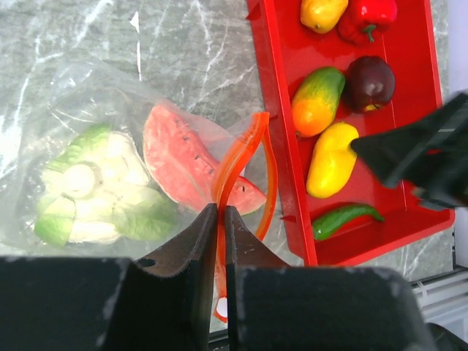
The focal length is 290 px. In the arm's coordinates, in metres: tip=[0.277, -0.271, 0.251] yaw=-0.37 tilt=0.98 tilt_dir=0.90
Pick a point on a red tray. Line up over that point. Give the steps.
Red tray: pixel (289, 50)
Where the gripper would land: (165, 198)
Offset right in the picture ≈ 0.190 m
Offset up in the picture ≈ 0.218 m
Picture right, in the arm's axes = (cos(yaw), sin(yaw)) = (cos(-0.37), sin(-0.37)) = (0.932, -0.362)
Picture up, in the arm's axes = (-sin(yaw), cos(yaw)) = (0.362, 0.932)
Move = offset right × picture right + offset up × picture up = 0.190 × (0.932, -0.362) + 0.218 × (0.362, 0.932) = (0.256, 0.134) m
Goal = tip + move = (0.277, -0.271) + (0.256, 0.134) = (0.533, -0.137) m
Length of the move = √(0.256² + 0.134²) = 0.289 m
Lined up to begin with (within 0.02 m)? 0.289 ≥ 0.02, so no
